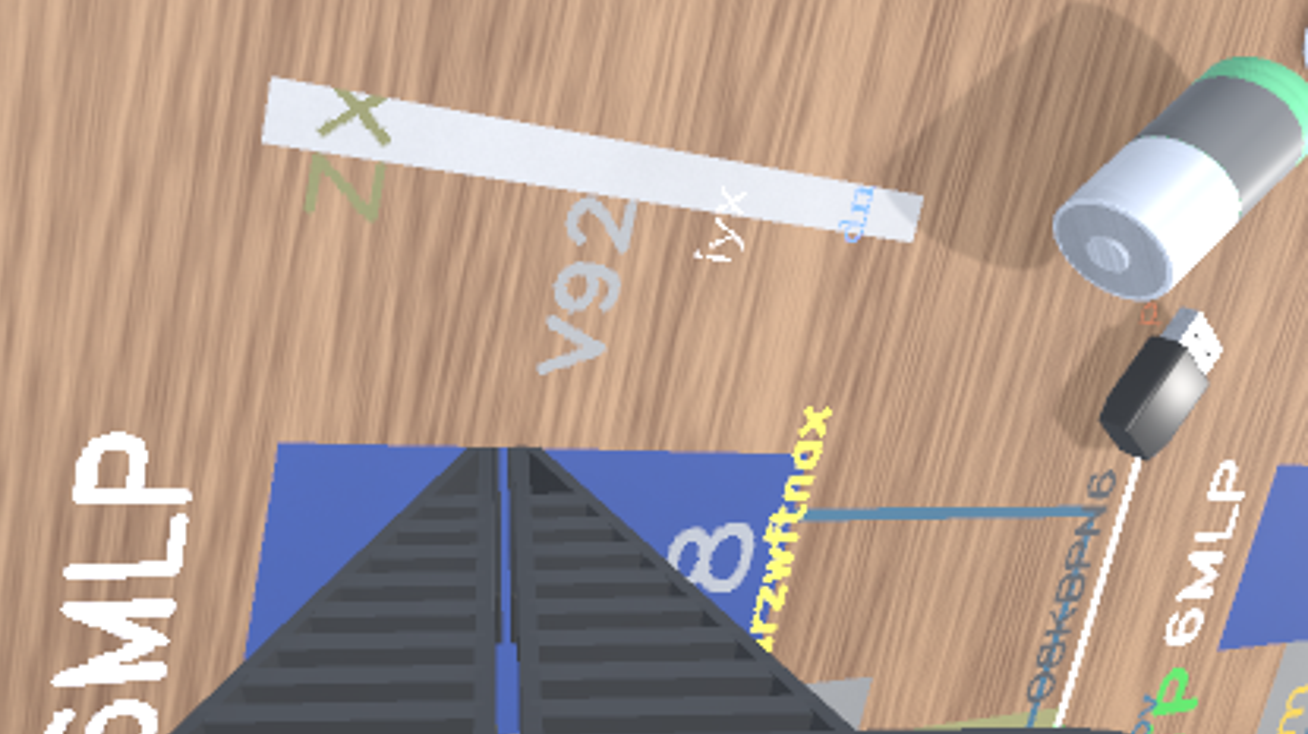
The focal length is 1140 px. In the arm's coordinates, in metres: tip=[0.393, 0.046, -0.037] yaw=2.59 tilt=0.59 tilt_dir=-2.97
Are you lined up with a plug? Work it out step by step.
Plug: at (1161, 385)
Going straight down, the gripper lands at: (381, 373)
Error right in the image: about 0.182 m
Error up in the image: about -0.032 m
Image right, in the arm's axes = (cos(yaw), sin(yaw)) = (cos(2.59), sin(2.59)) = (-0.852, 0.524)
Image up, in the arm's axes = (-sin(yaw), cos(yaw)) = (-0.524, -0.852)
Move = error right * image right + error up * image up = 0.182 * (-0.852, 0.524) + (-0.032) * (-0.524, -0.852) = (-0.138, 0.123) m
Goal = tip + move = (0.393, 0.046) + (-0.138, 0.123) = (0.255, 0.169) m
Length of the move = sqrt((-0.138)^2 + 0.123^2) = 0.185 m
Lined up (within 0.02 m)? 0.185 >= 0.02, so no
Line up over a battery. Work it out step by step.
Battery: at (1186, 177)
Going straight down, the gripper lands at: (381, 373)
Error right in the image: about 0.159 m
Error up in the image: about 0.019 m
Image right, in the arm's axes = (cos(yaw), sin(yaw)) = (cos(2.59), sin(2.59)) = (-0.852, 0.524)
Image up, in the arm's axes = (-sin(yaw), cos(yaw)) = (-0.524, -0.852)
Move = error right * image right + error up * image up = 0.159 * (-0.852, 0.524) + 0.019 * (-0.524, -0.852) = (-0.145, 0.067) m
Goal = tip + move = (0.393, 0.046) + (-0.145, 0.067) = (0.248, 0.113) m
Length of the move = sqrt((-0.145)^2 + 0.067^2) = 0.160 m
Lined up to begin with (within 0.02 m)? 0.160 >= 0.02, so no
